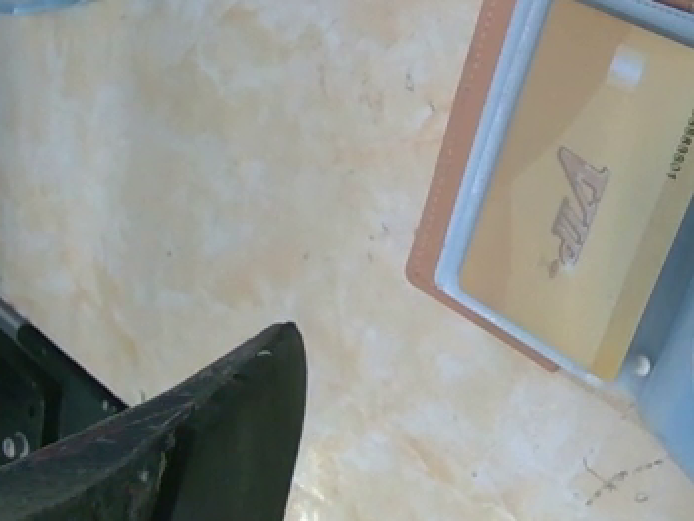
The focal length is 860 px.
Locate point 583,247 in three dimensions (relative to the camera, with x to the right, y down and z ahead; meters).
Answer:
(0.060, -0.003, 0.213)

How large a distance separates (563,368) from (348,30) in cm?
12.9

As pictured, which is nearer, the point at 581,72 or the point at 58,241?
the point at 581,72

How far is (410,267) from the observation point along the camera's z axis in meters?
0.270

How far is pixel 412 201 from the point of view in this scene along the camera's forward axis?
27.0 cm

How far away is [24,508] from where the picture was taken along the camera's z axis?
0.256ft

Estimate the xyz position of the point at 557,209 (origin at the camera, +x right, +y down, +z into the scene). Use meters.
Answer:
(0.054, -0.013, 0.217)

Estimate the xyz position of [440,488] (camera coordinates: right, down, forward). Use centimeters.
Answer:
(3.1, 7.2, 27.6)

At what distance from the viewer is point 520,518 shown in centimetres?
25.4

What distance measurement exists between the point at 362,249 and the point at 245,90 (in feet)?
0.261

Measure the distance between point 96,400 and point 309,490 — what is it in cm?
14.2

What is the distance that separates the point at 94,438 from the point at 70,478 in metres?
0.014

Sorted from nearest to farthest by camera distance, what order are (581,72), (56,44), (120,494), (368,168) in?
(120,494) → (581,72) → (368,168) → (56,44)

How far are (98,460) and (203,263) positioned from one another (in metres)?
0.265

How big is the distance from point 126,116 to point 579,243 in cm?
23.3

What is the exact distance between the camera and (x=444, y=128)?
0.843ft

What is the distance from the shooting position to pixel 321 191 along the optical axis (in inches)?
11.82

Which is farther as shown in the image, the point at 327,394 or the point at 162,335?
the point at 162,335

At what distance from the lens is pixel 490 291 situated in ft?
0.774

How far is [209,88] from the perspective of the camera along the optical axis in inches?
13.34

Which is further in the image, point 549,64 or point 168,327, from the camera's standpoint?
point 168,327

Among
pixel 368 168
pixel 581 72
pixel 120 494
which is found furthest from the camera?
pixel 368 168

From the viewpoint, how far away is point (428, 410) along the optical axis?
27.6cm
